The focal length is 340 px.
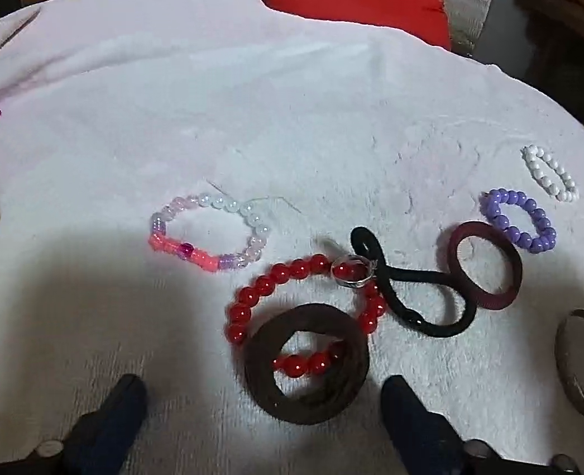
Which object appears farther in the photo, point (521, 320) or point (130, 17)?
point (130, 17)

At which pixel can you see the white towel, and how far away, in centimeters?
(205,100), 24.4 centimeters

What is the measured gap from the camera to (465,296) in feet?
0.483

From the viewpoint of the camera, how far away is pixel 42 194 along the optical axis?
0.165m

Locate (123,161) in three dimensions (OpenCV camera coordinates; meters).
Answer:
(-0.100, -0.049, 0.187)

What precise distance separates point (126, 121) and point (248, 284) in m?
0.164

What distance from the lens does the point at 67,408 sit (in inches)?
3.76

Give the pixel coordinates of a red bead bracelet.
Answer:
(261, 290)

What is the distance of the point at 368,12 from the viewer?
55.3cm

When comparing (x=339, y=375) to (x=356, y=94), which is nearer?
(x=339, y=375)

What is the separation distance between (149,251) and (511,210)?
8.77 inches

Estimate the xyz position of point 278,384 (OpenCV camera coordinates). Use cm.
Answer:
(-0.4, 5.4, 11.8)

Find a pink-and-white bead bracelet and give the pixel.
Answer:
(177, 245)

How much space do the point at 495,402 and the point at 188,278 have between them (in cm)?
14.5

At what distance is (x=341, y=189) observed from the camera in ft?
0.616

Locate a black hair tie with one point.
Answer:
[406, 276]

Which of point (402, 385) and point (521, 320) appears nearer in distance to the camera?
point (402, 385)

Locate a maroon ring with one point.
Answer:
(501,301)

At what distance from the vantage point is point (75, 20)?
1.060 ft

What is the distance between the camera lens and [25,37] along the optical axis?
301 millimetres

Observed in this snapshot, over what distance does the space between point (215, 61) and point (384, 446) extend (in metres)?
0.350

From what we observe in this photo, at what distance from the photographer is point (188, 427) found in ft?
0.332

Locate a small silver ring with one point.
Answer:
(353, 273)
